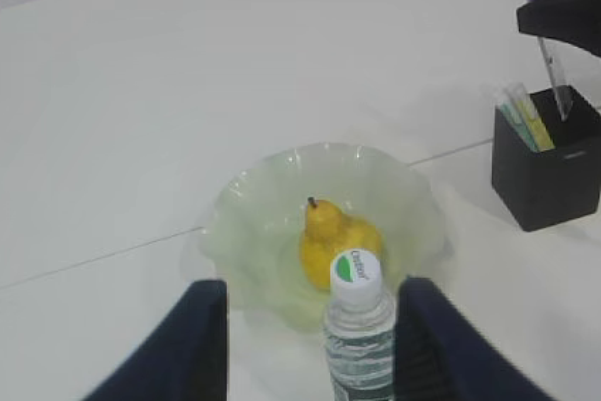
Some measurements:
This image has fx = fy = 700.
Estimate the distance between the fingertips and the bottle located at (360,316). 32.4 centimetres
